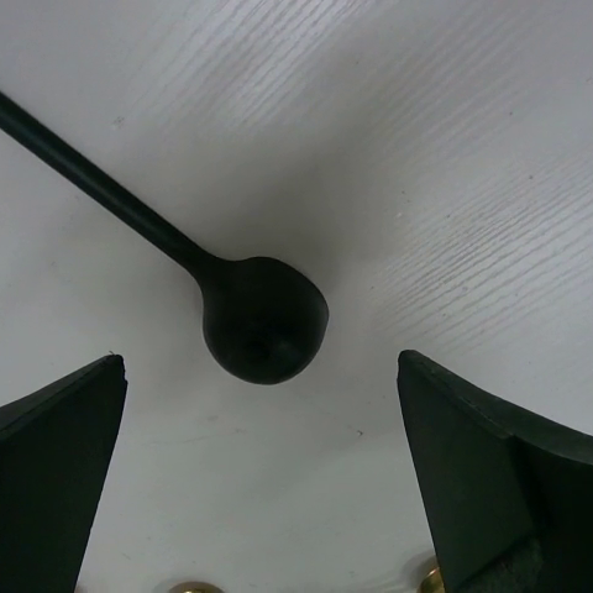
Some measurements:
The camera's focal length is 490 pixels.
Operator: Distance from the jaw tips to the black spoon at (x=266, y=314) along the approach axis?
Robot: The black spoon at (x=266, y=314) is 0.026 meters ahead.
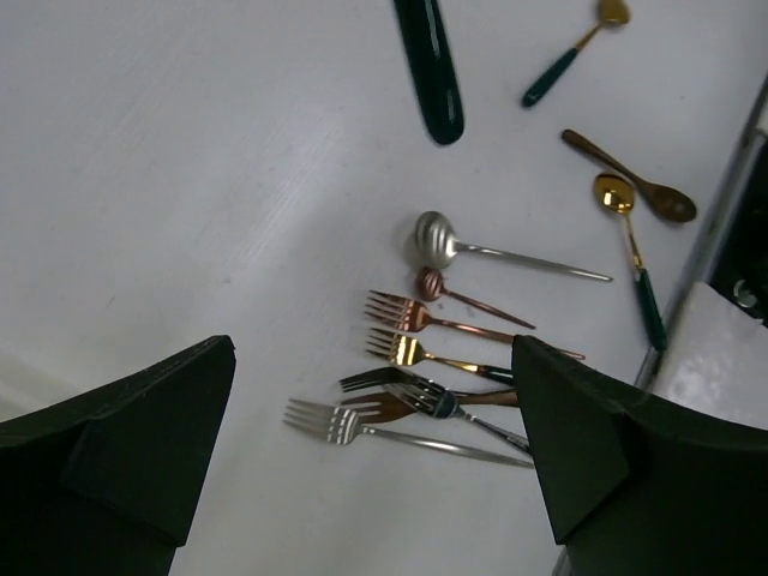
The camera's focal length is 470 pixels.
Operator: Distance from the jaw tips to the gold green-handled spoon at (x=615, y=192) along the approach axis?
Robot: The gold green-handled spoon at (x=615, y=192) is 0.284 meters ahead.
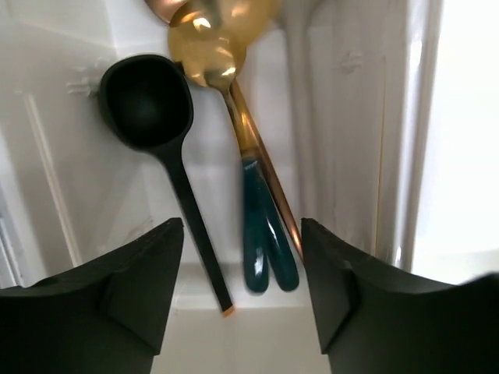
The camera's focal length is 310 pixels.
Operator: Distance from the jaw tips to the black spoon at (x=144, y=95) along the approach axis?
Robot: The black spoon at (x=144, y=95) is 0.053 meters ahead.
